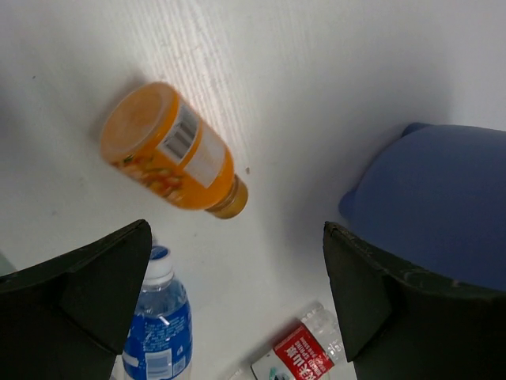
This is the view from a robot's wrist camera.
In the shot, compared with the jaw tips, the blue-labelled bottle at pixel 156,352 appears lower.
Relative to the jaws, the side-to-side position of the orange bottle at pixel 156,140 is 4.6 centimeters to the left.
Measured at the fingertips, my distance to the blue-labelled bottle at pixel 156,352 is 17.1 centimeters.
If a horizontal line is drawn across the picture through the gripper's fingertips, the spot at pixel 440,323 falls below it.
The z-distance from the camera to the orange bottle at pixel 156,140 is 17.6 centimeters.
